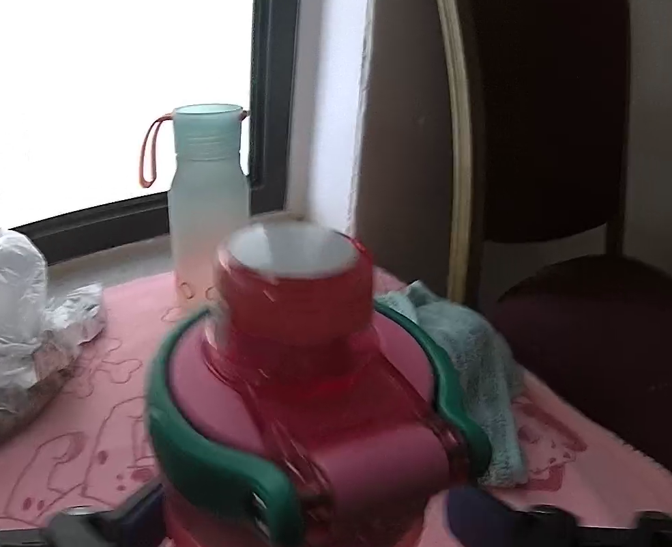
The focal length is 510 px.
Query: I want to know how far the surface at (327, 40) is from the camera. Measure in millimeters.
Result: It's about 521 mm away.
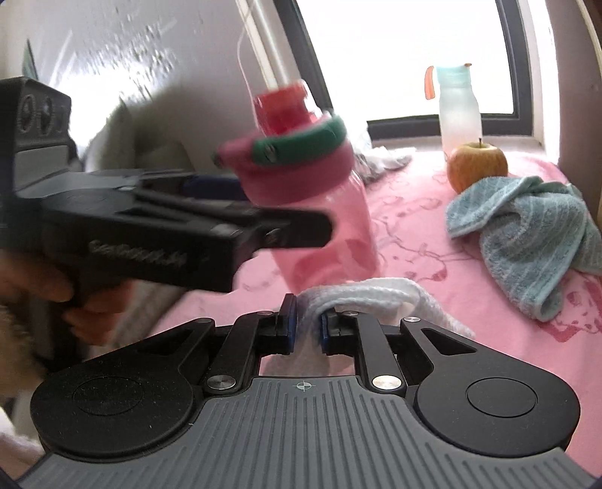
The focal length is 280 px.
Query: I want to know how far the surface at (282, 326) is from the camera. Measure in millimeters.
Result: It's about 92 mm away.
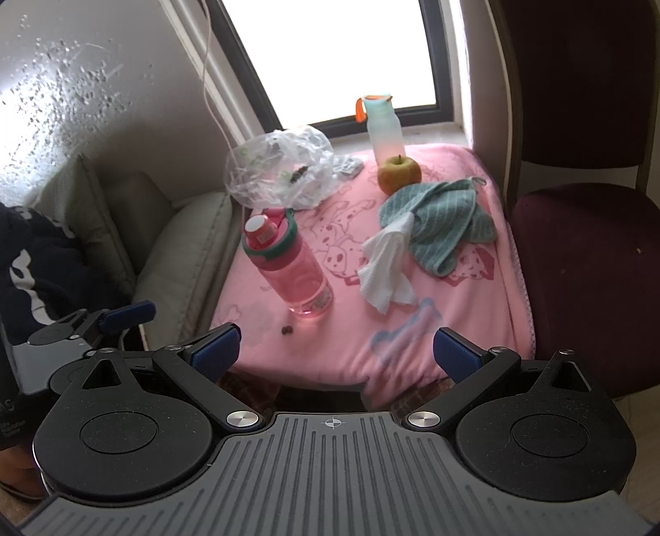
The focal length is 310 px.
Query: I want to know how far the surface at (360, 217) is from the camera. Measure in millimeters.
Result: It's about 558 mm away.
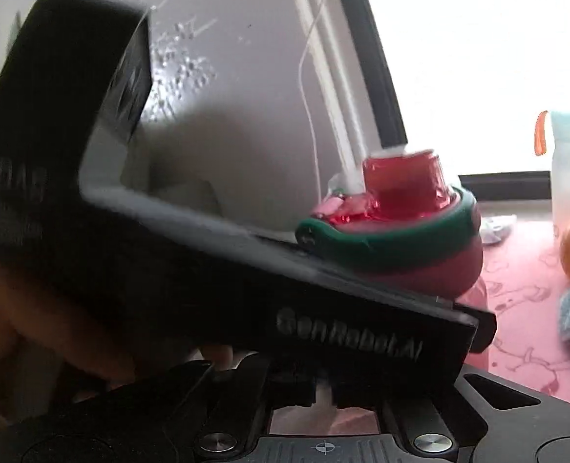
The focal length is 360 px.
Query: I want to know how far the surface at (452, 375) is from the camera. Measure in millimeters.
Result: It's about 67 mm away.
